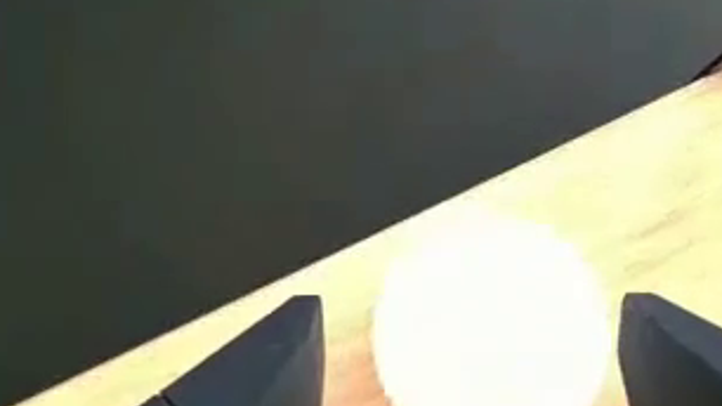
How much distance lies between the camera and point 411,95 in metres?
0.215

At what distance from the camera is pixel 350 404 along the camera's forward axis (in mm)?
156

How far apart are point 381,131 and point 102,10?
0.290 feet

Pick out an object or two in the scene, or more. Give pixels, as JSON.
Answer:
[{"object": "white-capped medicine bottle", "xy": [489, 341]}]

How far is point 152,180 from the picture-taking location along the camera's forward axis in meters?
0.217

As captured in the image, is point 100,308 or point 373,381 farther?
point 100,308

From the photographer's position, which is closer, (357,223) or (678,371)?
(678,371)

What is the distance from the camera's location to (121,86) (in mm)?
223

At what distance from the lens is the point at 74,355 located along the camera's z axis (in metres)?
0.209

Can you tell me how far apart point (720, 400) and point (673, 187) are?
9.1cm

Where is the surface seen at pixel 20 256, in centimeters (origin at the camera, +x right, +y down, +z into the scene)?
(-9.2, 1.4, 21.6)

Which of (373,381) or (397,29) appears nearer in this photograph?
(373,381)

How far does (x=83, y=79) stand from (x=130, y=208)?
0.041m

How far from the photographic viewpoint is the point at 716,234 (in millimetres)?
156

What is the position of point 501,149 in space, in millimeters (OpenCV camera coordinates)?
(39, -15, 209)

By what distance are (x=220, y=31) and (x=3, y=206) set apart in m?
0.077

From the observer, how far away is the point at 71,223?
216 millimetres

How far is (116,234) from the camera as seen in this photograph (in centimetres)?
21.4
